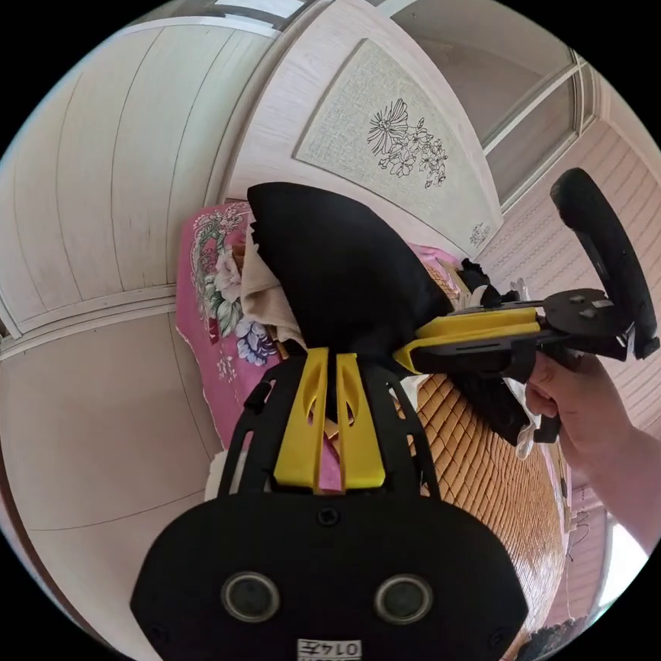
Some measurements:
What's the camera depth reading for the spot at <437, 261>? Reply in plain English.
The spot at <437, 261> sits 96.2 cm from the camera.
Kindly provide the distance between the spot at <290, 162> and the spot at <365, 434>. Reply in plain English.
As the crow flies, the spot at <290, 162> to the spot at <365, 434> is 49.3 cm.
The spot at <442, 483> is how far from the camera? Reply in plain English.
In camera coordinates, the spot at <442, 483> has a depth of 21.8 cm.
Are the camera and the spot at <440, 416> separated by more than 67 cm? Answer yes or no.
no
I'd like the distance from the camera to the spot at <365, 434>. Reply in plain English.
The depth of the spot at <365, 434> is 7.0 cm.
